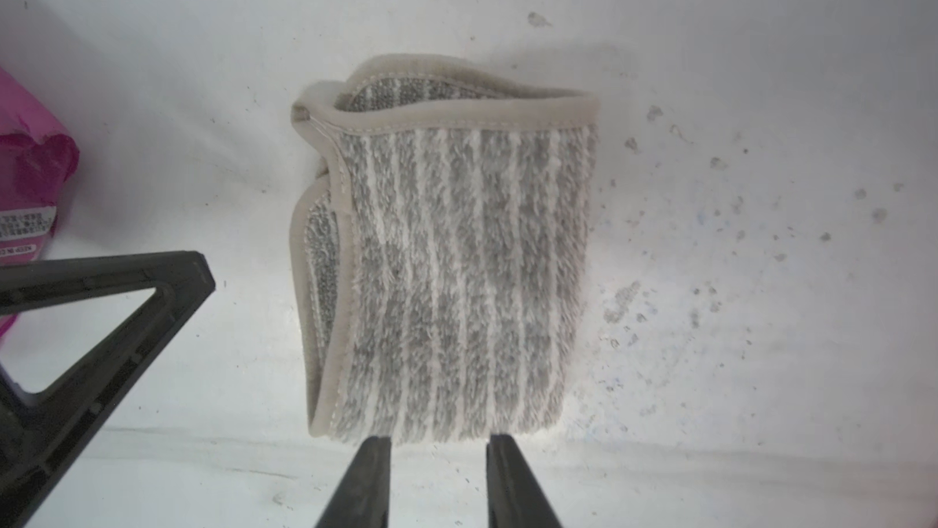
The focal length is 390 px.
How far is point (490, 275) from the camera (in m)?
0.161
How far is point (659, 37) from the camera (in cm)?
14.9
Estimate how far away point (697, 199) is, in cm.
15.6
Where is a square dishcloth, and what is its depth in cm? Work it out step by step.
Location: (456, 272)
Edges: (440, 442), (445, 57)
Span in pixels = √((445 - 440)² + (442 - 57)²) = 385 px
Real span ≈ 15.5 cm
Depth = focal length · real span / span in pixels = 390 · 15.5 / 385 = 15.7 cm
